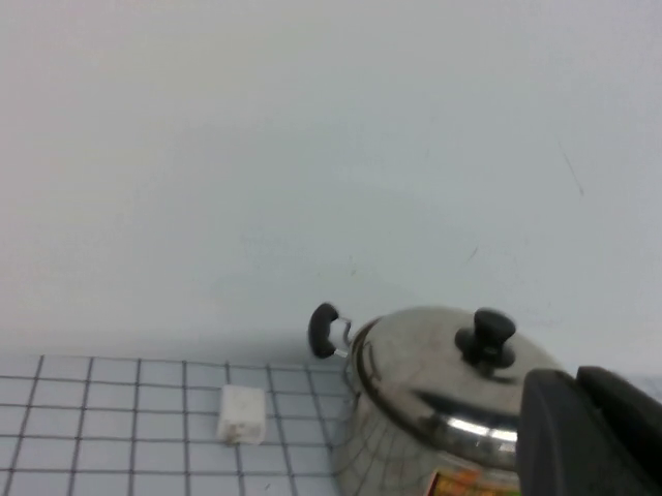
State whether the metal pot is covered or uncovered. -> Covered
Can you tell if the pot located at (398,455) is more than 1 m away from the camera? -> No.
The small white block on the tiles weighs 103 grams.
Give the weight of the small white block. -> 103 grams
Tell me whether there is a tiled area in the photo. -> Yes, there is a tiled area at the lower left.
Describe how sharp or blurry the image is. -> Somewhat soft and blurry
